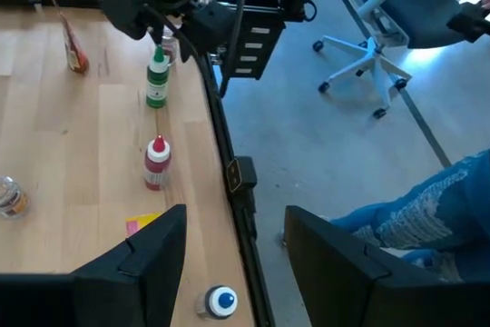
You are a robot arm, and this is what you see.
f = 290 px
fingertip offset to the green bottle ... Left: 0.09 metres, then up: 0.04 metres, then forward: 0.37 metres.
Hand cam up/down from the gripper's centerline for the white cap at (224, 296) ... Down.
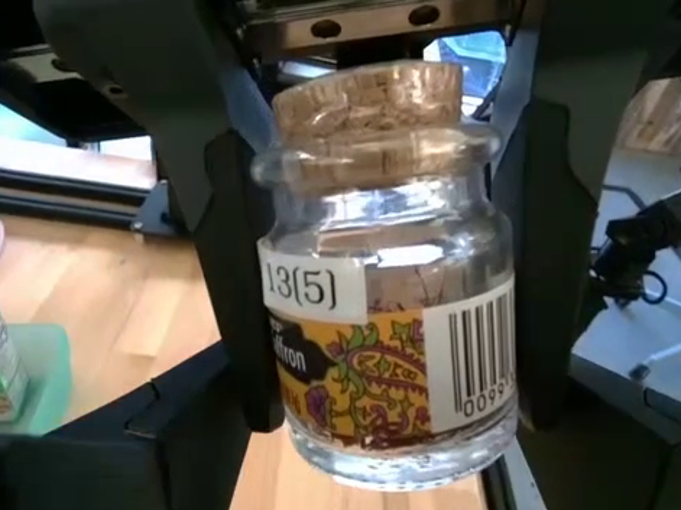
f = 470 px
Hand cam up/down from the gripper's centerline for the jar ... Up.
